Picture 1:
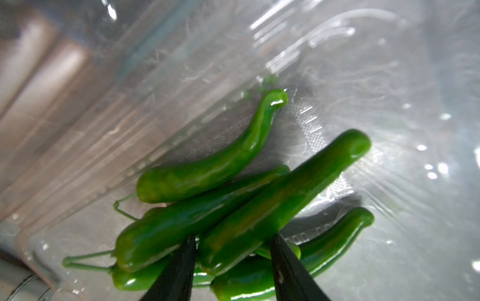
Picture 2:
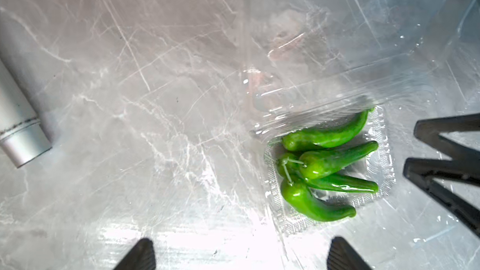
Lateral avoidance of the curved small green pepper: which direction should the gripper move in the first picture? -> right
